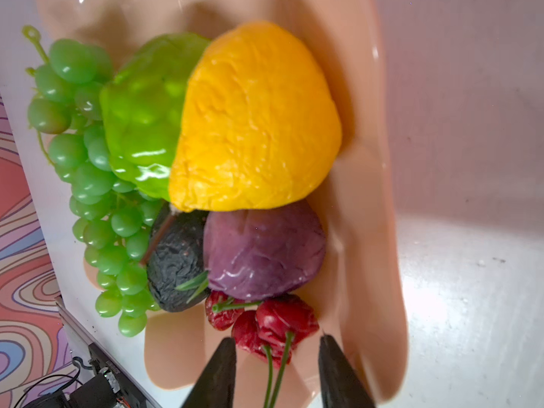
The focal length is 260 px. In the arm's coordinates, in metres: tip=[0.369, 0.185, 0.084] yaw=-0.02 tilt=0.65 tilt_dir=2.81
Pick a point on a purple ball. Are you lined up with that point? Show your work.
Purple ball: pixel (262, 247)
Spot straight below the gripper: (312, 307)
Error right in the image ≈ -0.013 m
Error up in the image ≈ 0.032 m
Image right, in the arm's axes = (cos(yaw), sin(yaw)) = (cos(-0.02), sin(-0.02)) = (1.000, -0.020)
Image up, in the arm's axes = (-sin(yaw), cos(yaw)) = (0.020, 1.000)
Move = error right × image right + error up × image up = -0.013 × (1.000, -0.020) + 0.032 × (0.020, 1.000) = (-0.012, 0.032) m
Target = tip + move = (0.369, 0.185) + (-0.012, 0.032) = (0.357, 0.217) m
Distance to move = √((-0.012)² + 0.032²) = 0.034 m
Lined up (within 0.02 m)? 0.034 ≥ 0.02, so no
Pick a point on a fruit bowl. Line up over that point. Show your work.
Fruit bowl: pixel (112, 12)
Spot straight below the gripper: (312, 307)
Error right in the image ≈ -0.132 m
Error up in the image ≈ 0.133 m
Image right, in the arm's axes = (cos(yaw), sin(yaw)) = (cos(-0.02), sin(-0.02)) = (1.000, -0.020)
Image up, in the arm's axes = (-sin(yaw), cos(yaw)) = (0.020, 1.000)
Move = error right × image right + error up × image up = -0.132 × (1.000, -0.020) + 0.133 × (0.020, 1.000) = (-0.129, 0.136) m
Target = tip + move = (0.369, 0.185) + (-0.129, 0.136) = (0.240, 0.321) m
Distance to move = √((-0.129)² + 0.136²) = 0.187 m
Already lined up (within 0.02 m)? 0.187 ≥ 0.02, so no
